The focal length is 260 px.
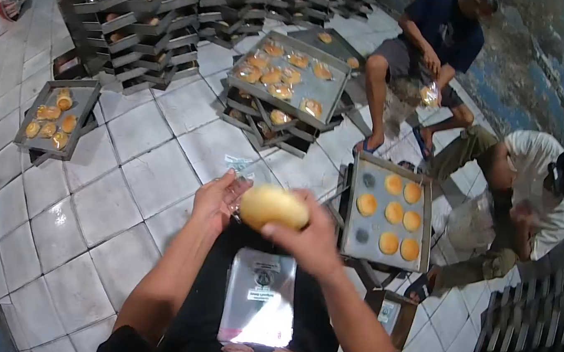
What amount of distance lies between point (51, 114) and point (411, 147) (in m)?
2.13

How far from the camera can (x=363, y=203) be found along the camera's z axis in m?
1.05

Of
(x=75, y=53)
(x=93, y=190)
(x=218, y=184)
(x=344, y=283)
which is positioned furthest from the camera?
(x=75, y=53)

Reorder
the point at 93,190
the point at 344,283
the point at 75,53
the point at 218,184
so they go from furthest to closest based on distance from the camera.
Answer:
the point at 75,53, the point at 93,190, the point at 218,184, the point at 344,283

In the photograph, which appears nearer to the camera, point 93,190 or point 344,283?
point 344,283

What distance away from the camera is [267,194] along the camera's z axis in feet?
1.06

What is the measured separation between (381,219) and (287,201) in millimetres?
841

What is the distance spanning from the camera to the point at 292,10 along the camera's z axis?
1.64 metres

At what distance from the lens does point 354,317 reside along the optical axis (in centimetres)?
34.4

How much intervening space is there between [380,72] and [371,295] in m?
1.00

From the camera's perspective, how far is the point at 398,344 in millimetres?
826

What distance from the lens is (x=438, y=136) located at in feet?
4.87

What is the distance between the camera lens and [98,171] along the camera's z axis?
3.171ft

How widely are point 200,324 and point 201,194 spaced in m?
0.25

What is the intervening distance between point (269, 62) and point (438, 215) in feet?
4.15

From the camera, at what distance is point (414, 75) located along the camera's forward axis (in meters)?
1.16

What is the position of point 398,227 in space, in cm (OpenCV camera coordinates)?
(52.8, 22.3, 103.6)

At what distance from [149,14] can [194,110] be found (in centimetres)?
54.8

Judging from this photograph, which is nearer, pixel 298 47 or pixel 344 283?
pixel 344 283

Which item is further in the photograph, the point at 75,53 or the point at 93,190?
the point at 75,53

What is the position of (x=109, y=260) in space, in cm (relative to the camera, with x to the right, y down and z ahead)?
(-69.1, 35.3, 82.4)

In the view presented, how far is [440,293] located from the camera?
41.65 inches

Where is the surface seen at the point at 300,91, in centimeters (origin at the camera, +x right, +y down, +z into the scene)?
(8.8, -36.6, 106.6)
